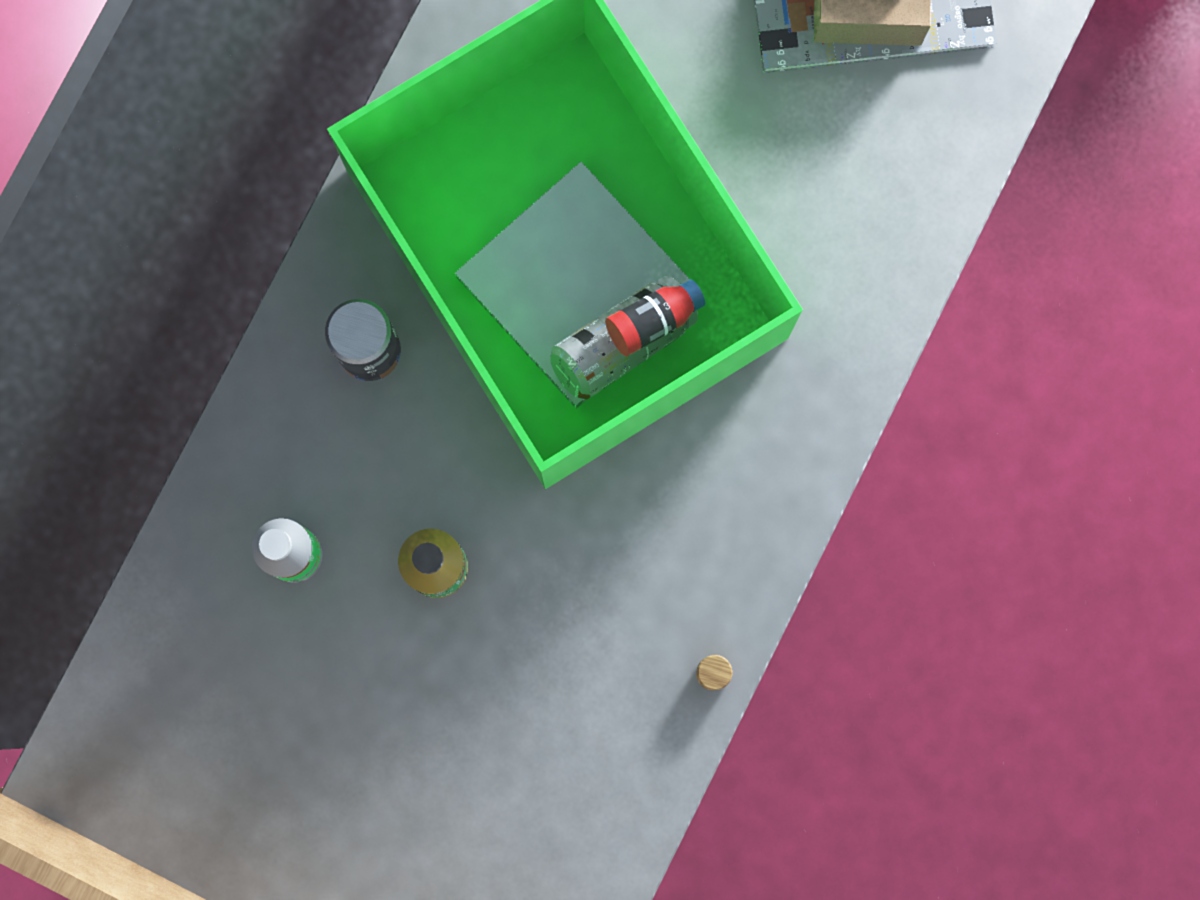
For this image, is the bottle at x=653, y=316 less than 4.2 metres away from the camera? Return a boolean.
True

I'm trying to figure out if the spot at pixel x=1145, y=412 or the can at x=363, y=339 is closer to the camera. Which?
can at x=363, y=339

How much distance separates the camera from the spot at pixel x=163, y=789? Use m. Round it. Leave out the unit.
2.3

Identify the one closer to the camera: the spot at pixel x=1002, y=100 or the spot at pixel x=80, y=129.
spot at pixel x=80, y=129

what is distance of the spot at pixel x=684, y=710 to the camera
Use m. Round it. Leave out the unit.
2.3

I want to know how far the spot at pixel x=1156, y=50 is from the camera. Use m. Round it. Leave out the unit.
3.3

